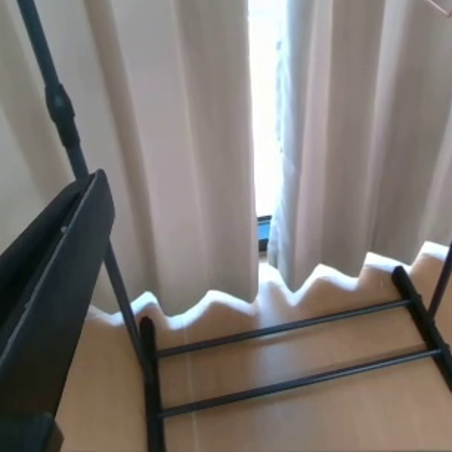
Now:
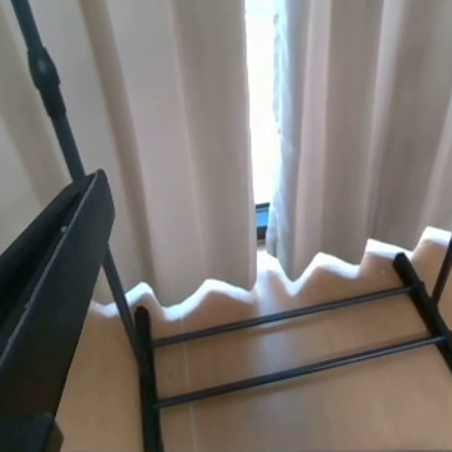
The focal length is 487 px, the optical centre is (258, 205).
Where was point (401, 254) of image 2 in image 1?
[399, 268]
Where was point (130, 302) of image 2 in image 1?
[135, 311]
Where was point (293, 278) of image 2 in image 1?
[294, 290]
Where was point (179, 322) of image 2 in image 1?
[183, 333]
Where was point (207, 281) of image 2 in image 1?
[210, 292]
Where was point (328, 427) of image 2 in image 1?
[327, 437]
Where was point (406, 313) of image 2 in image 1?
[404, 326]
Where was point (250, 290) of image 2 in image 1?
[251, 302]
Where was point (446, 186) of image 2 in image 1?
[444, 202]
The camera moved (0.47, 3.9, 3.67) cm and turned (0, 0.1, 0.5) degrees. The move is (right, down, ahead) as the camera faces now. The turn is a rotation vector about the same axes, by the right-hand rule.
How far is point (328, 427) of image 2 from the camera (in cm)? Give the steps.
Match in image 1: (327, 437)
Lens distortion: small
With the camera's turn undone = (327, 437) rotated by (0, -0.1, -0.5) degrees = (328, 436)
Disparity in y = 436 - 427 = 9 px, too small to triangulate
Depth ≈ 109.7 cm
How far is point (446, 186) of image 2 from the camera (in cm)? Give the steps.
Match in image 1: (444, 202)
Lens distortion: small
With the camera's turn undone = (444, 202) rotated by (0, -0.1, -0.5) degrees = (443, 200)
Disparity in y = 200 - 186 = 14 px
Pixels from centre = 200 - 205 = -5 px
Depth = (focal length · move down - pixels from centre · move ahead) / disparity = (487 · 3.9 - (-5) · 3.67) / 14 = (1899.3 - (-18.35)) / 14 = 1917.65 / 14 = 137.0 cm
